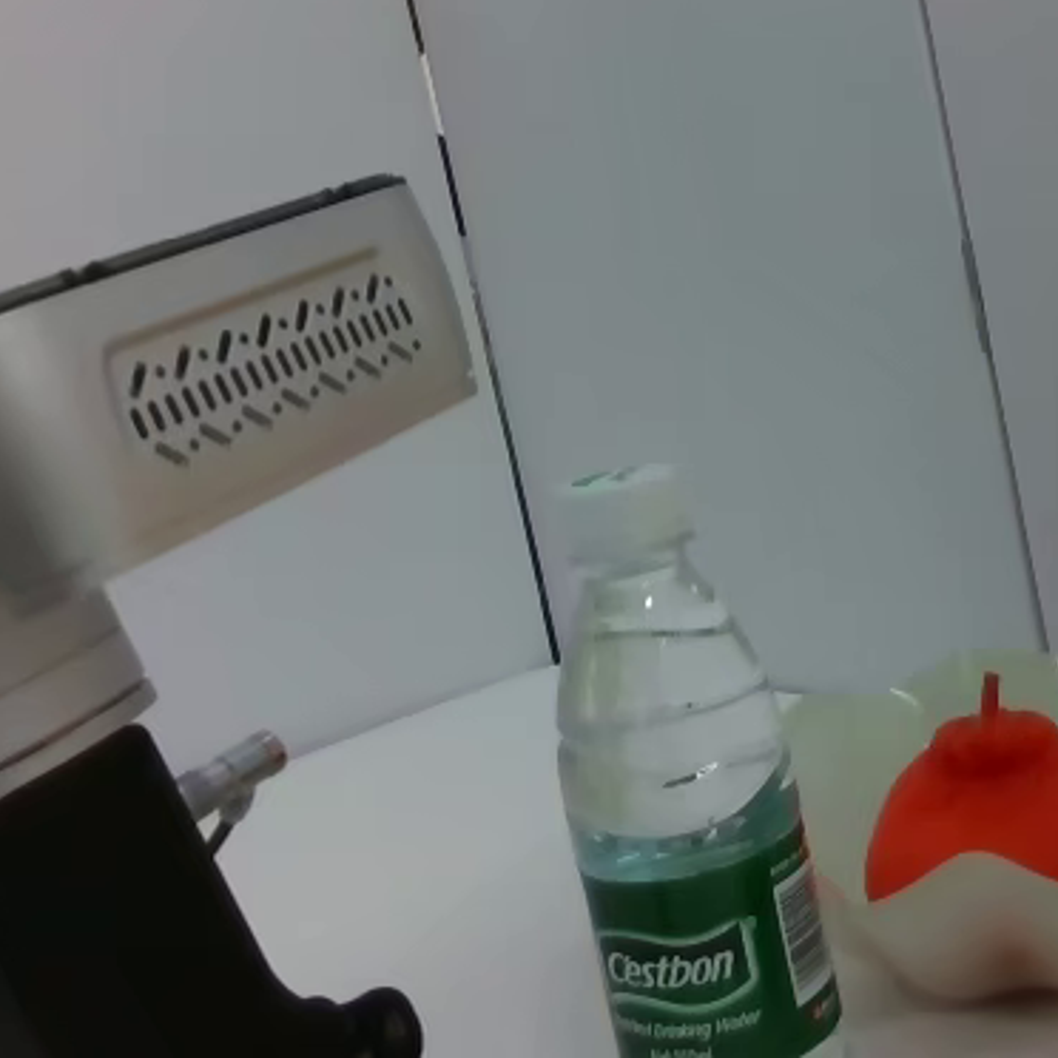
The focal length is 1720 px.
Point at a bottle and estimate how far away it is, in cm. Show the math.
Position in the image: (684, 829)
Edges: (564, 795), (787, 749)
Size in pixels = √((787 − 564)² + (795 − 749)²) = 228 px
Real size ≈ 5.8 cm
Distance = focal length × real size / size in pixels = 1720 × 5.8 / 228 = 43.8 cm
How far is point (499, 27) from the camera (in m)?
0.927
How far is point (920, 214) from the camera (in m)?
0.713
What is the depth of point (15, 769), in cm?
30.3
